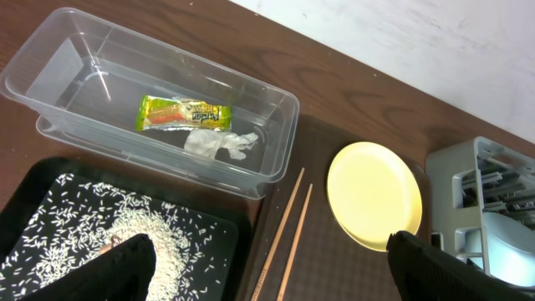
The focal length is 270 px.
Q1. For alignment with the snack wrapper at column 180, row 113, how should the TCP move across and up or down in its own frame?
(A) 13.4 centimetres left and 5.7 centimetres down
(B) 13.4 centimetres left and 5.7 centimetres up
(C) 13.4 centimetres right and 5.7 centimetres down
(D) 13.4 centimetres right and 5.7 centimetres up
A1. (A) 13.4 centimetres left and 5.7 centimetres down

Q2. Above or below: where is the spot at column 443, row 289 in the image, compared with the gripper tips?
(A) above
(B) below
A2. (B) below

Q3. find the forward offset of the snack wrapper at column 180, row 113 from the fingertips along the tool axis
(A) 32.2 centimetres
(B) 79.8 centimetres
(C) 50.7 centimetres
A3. (A) 32.2 centimetres

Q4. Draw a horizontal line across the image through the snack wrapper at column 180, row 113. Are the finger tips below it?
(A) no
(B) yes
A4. (B) yes

